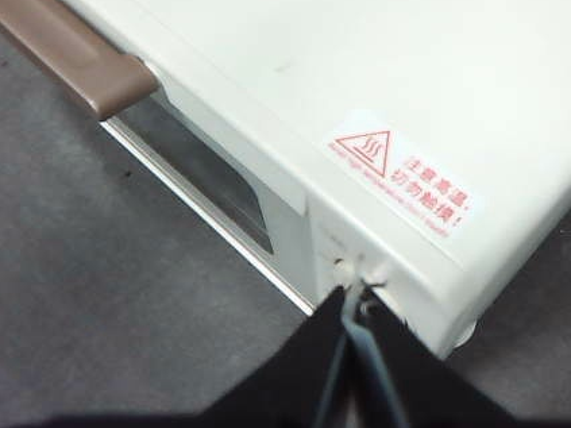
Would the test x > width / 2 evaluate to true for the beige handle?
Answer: no
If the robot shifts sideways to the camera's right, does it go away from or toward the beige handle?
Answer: away from
